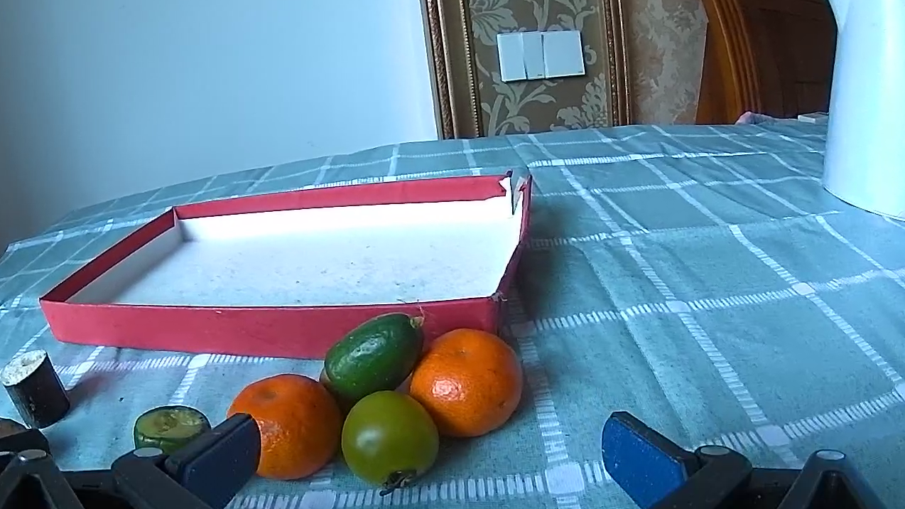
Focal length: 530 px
<question>Rotate this image 180 degrees: would the green tomato at pixel (390, 436) then appear higher than the green oval fruit at pixel (372, 355)? Format: JSON</question>
<answer>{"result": "yes"}</answer>
<question>In the camera image, the green cane stub is absent from which side of the green oval fruit at pixel (372, 355): right or left? Format: JSON</question>
<answer>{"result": "right"}</answer>
<question>Printing this photo line by line beginning at the top, would the green tomato at pixel (390, 436) start printing later than the green oval fruit at pixel (372, 355)? Format: JSON</question>
<answer>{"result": "yes"}</answer>
<question>In the camera image, which way should you not move to go from the green cane stub toward the green oval fruit at pixel (372, 355), left or right? Format: JSON</question>
<answer>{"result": "left"}</answer>
